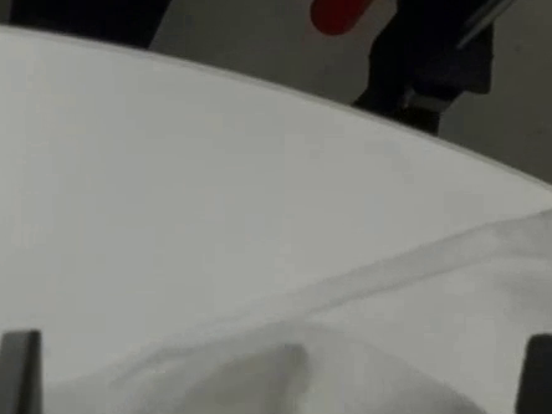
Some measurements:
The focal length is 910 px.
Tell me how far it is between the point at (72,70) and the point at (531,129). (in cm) 99.9 cm
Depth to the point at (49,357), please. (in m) 0.186 m
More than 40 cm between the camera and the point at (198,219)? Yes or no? no
